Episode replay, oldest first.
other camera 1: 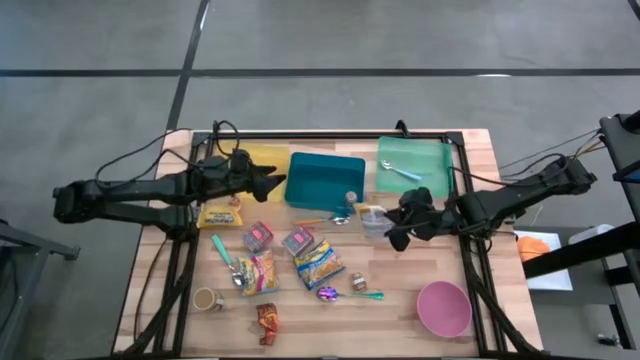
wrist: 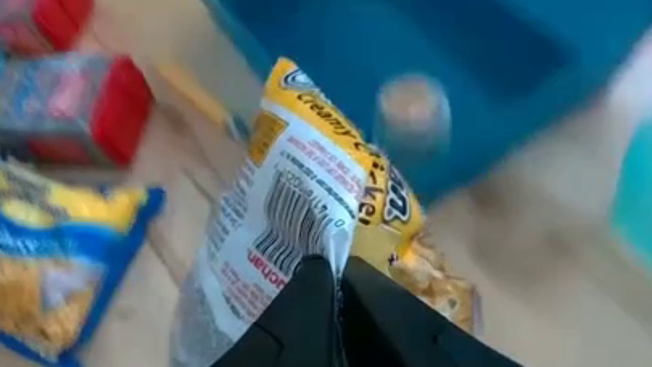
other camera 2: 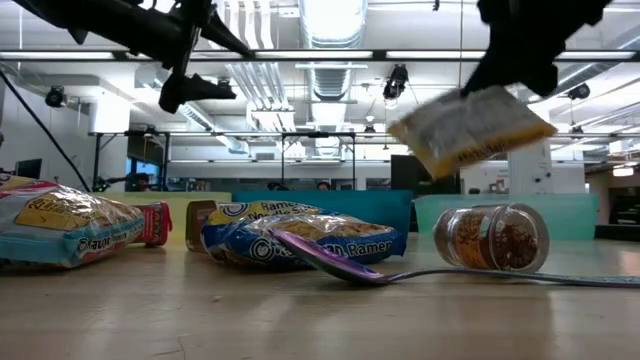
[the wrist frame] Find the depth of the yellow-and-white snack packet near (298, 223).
115 mm
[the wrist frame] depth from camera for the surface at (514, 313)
263 mm
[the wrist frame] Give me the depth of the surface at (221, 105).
354 mm
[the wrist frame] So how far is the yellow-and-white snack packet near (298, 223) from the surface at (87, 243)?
206 mm
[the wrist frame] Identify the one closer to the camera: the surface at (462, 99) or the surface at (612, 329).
the surface at (612, 329)
